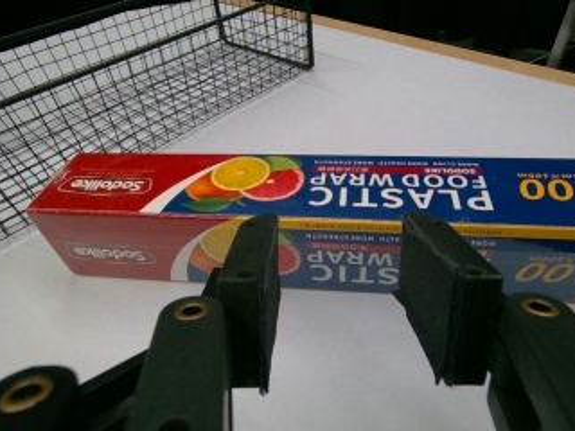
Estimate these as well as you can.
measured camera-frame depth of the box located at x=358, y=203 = 183 mm
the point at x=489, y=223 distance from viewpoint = 165 mm
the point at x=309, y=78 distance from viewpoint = 398 mm
